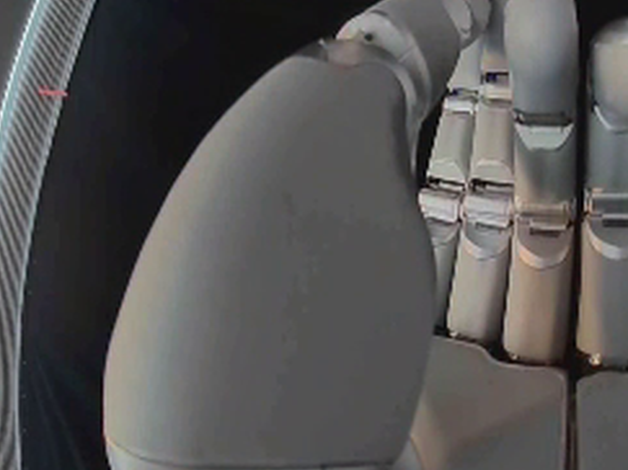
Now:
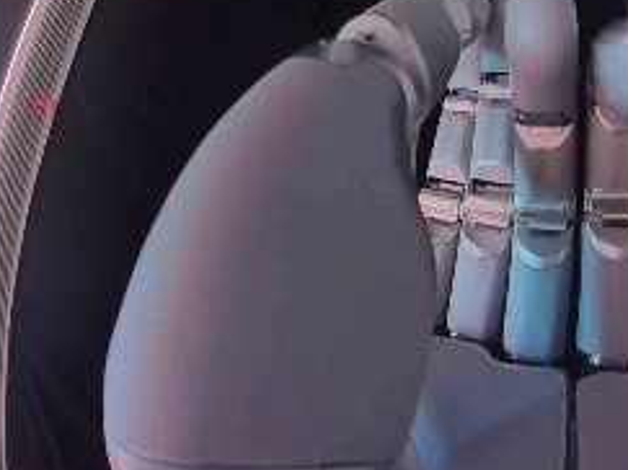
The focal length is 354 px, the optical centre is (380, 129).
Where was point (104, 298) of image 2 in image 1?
[117, 281]
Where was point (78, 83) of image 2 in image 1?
[86, 71]
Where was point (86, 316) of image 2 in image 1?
[99, 300]
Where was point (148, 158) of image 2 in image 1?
[159, 141]
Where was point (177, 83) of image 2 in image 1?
[185, 65]
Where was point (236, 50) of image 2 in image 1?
[244, 30]
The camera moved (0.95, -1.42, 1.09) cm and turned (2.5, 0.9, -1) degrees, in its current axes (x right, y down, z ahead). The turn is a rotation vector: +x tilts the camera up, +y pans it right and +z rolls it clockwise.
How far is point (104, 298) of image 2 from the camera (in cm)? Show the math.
In image 1: (117, 281)
Lens distortion: too large to triangulate
Depth ≈ 89.6 cm
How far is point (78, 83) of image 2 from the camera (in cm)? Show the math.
In image 1: (86, 71)
Lens distortion: too large to triangulate
Depth ≈ 118.5 cm
